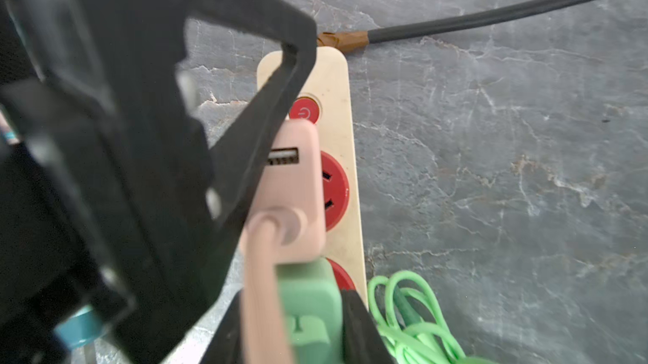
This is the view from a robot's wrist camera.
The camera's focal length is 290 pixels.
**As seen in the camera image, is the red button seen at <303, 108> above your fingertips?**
yes

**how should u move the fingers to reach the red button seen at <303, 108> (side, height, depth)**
0.3cm right / 4.0cm up / 6.7cm forward

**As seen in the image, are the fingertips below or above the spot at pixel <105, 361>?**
above

